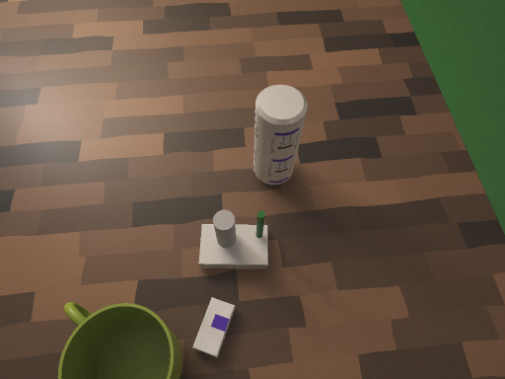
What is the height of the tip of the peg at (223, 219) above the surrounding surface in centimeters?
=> Around 6 cm
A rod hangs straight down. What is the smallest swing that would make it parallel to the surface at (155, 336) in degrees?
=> Around 90 deg
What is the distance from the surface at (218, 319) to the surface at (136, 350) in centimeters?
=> Around 9 cm
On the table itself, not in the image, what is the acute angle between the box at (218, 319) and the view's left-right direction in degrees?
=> Around 71 deg
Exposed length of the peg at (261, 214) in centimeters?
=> Around 6 cm
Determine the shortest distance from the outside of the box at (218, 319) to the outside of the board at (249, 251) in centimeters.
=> Around 4 cm
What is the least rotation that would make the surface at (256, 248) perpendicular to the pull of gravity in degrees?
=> Around 0 deg
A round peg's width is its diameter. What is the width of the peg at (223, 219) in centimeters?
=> Around 2 cm
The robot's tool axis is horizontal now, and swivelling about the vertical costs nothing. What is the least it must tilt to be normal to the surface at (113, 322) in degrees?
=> Around 3 deg
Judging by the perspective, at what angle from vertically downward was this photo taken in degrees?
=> Around 27 deg
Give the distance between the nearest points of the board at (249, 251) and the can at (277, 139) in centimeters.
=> Around 6 cm
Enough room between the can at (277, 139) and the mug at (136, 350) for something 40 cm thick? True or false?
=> False
